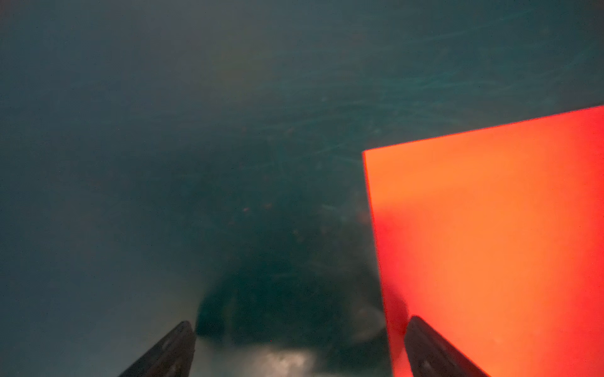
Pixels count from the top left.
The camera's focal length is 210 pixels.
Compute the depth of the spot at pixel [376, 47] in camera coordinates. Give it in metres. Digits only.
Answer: 0.092
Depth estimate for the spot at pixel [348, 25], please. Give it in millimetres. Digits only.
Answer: 92
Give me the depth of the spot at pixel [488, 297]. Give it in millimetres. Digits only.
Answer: 95
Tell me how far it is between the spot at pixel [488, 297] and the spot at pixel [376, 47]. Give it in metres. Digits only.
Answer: 0.115
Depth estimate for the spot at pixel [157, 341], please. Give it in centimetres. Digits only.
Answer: 10.0
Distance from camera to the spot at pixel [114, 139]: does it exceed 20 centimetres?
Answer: No.
